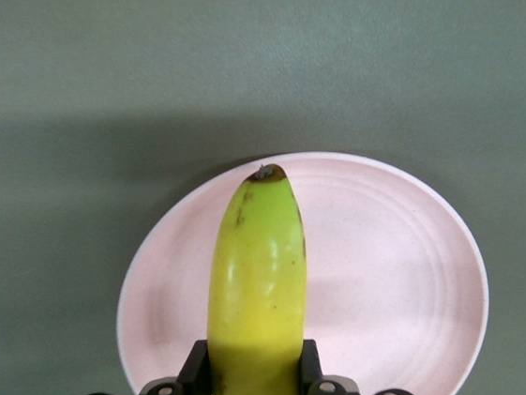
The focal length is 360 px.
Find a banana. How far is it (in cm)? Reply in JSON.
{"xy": [256, 302], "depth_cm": 12.6}
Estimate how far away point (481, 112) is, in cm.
18.5
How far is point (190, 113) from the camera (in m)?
0.175
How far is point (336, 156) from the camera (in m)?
0.167
